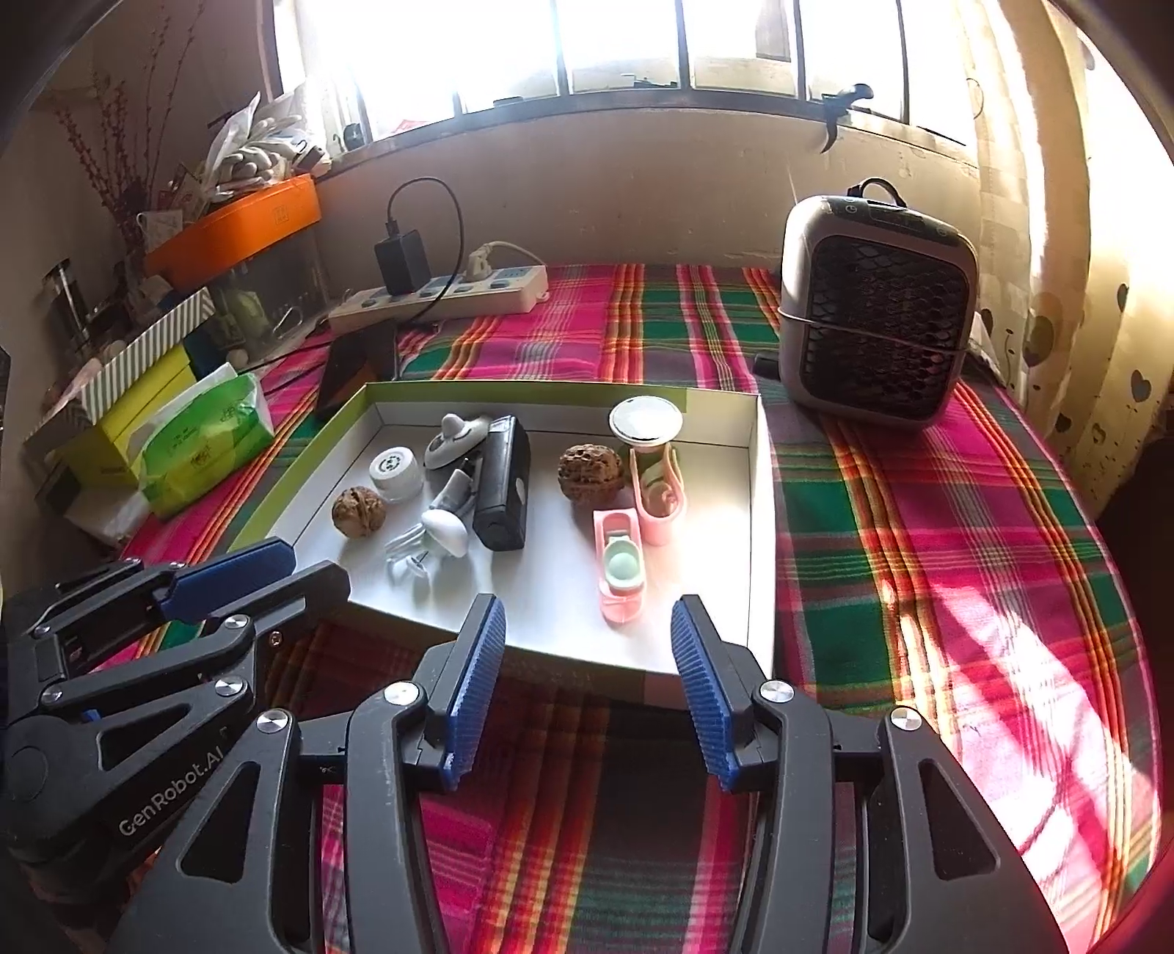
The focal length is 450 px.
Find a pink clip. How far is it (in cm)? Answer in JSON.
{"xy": [617, 528], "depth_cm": 18.6}
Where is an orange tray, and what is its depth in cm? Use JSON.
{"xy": [266, 216], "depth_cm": 36.9}
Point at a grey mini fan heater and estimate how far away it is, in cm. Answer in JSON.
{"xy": [878, 279], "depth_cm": 17.8}
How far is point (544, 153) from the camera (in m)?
0.42
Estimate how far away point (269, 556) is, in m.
0.14
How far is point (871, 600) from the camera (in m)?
0.16
